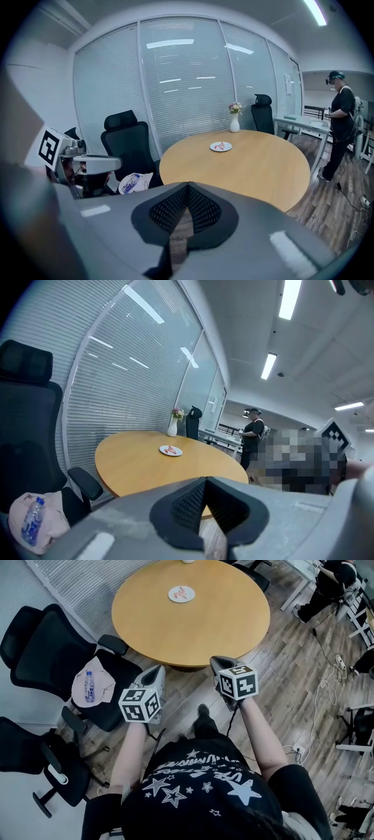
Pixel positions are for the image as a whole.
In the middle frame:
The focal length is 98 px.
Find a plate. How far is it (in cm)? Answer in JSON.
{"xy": [163, 450], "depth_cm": 57.0}
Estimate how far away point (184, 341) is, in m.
0.977
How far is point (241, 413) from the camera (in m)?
4.090
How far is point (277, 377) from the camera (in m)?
2.637
